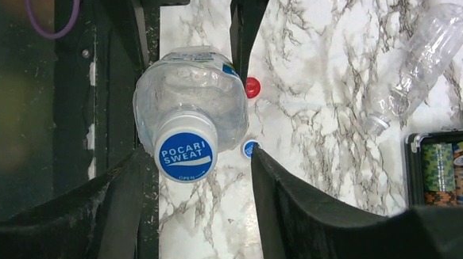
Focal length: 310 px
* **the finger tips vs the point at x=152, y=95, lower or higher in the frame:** lower
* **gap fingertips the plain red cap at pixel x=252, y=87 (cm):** 33
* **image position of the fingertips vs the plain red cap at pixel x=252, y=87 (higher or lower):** lower
